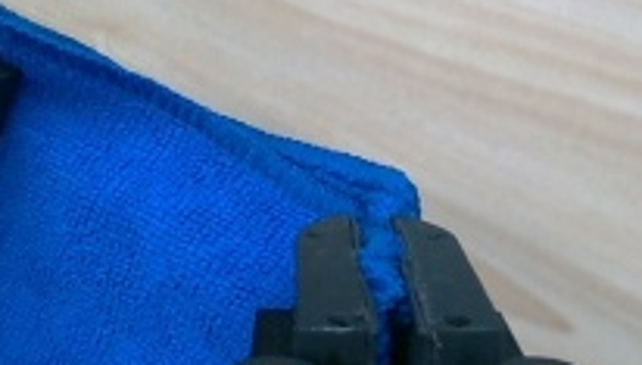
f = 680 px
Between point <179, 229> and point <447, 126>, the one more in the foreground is point <179, 229>.
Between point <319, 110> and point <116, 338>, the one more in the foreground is point <116, 338>.
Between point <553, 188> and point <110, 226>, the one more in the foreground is point <110, 226>.
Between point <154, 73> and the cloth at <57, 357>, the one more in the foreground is the cloth at <57, 357>.
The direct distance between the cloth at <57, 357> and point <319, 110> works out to 11.5 cm.
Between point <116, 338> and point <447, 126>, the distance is 12.1 cm.
